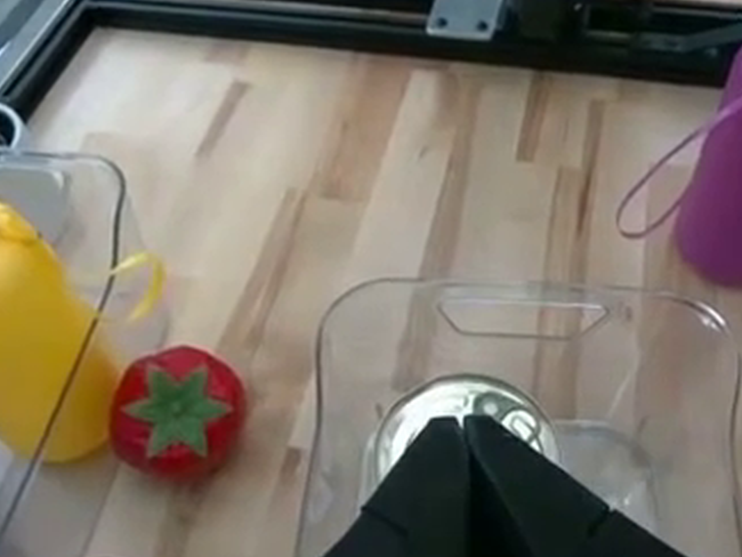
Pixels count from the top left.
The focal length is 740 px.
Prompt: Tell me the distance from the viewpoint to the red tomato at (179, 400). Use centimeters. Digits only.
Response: 34.5

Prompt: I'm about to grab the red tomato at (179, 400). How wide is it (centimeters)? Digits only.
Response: 5.9

